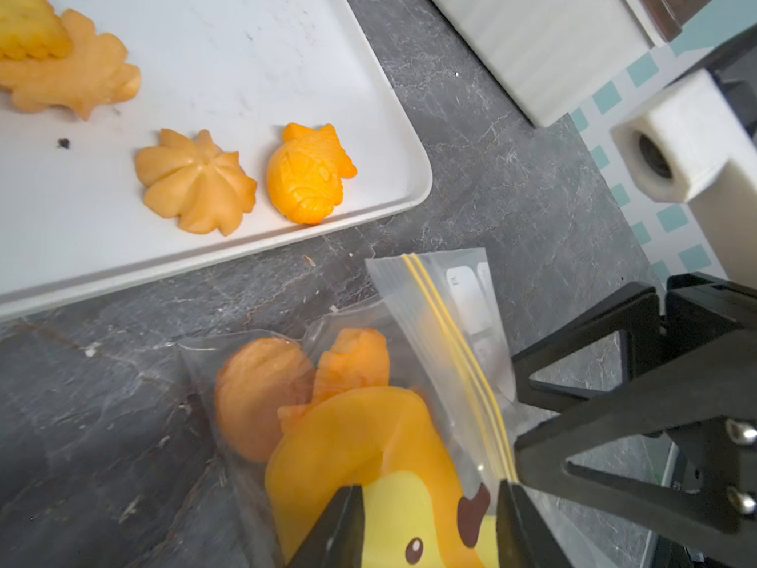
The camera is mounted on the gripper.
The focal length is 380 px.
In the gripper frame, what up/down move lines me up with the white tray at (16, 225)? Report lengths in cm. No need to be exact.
5cm up

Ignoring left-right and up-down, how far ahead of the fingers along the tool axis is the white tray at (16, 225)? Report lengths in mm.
roughly 51mm

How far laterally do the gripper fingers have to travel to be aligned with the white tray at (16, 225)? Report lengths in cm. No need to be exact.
13cm left

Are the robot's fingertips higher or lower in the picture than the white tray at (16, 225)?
lower

